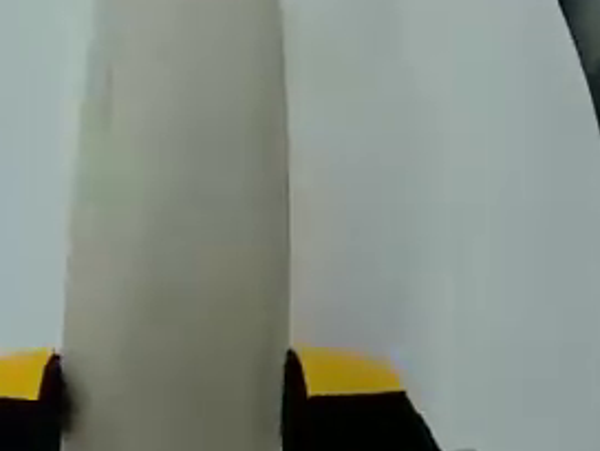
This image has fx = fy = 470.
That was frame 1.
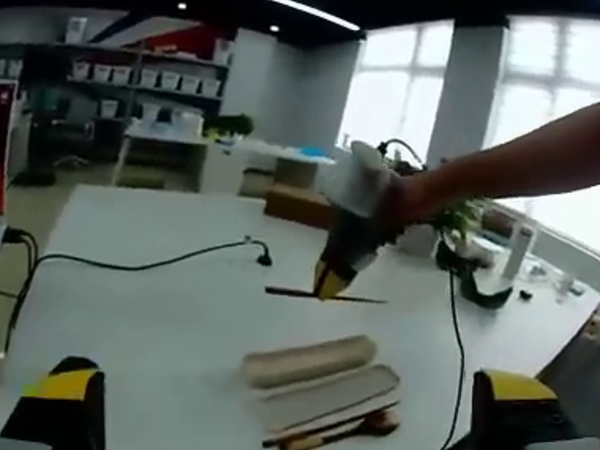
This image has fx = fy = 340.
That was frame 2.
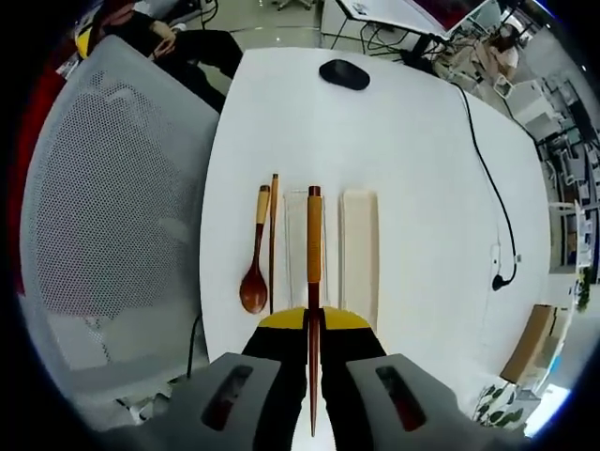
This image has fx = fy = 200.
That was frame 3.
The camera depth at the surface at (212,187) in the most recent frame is 11 inches.
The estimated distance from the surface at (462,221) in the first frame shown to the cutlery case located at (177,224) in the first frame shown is 6 inches.
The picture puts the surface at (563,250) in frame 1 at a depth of 8 inches.
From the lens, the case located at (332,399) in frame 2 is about 17 inches away.
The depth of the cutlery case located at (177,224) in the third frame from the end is 4 inches.
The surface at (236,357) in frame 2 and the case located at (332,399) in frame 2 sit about 6 inches from each other.
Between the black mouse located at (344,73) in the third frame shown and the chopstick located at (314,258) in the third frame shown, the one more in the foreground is the chopstick.
